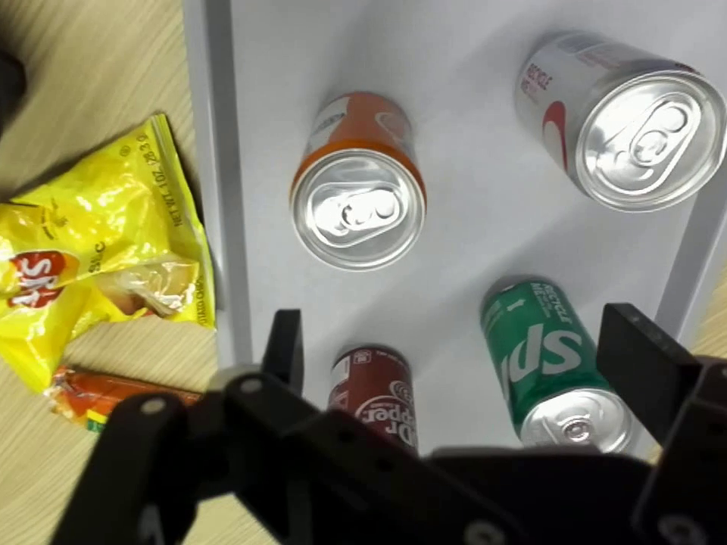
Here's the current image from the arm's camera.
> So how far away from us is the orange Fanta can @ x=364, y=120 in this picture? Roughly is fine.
The distance from the camera to the orange Fanta can @ x=364, y=120 is 24 cm.
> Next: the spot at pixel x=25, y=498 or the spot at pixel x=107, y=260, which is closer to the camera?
Of the spot at pixel x=25, y=498 and the spot at pixel x=107, y=260, the one in front from the camera's view is the spot at pixel x=107, y=260.
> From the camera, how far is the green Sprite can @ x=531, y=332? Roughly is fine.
The picture puts the green Sprite can @ x=531, y=332 at a depth of 30 cm.
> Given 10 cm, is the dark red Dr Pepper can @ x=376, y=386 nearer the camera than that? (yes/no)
no
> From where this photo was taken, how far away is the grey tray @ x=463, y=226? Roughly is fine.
In this image, the depth of the grey tray @ x=463, y=226 is roughly 34 cm.
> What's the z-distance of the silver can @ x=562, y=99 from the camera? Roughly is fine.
In camera coordinates, the silver can @ x=562, y=99 has a depth of 23 cm.
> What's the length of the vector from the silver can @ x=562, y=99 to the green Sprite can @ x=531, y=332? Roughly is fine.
Measured in 3D, the distance from the silver can @ x=562, y=99 to the green Sprite can @ x=531, y=332 is 13 cm.
